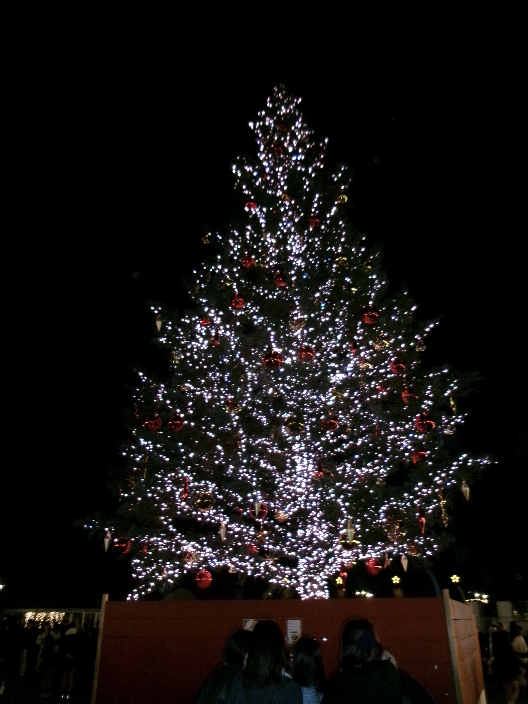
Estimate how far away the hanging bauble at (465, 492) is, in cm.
867.8
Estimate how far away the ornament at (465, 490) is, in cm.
867.8
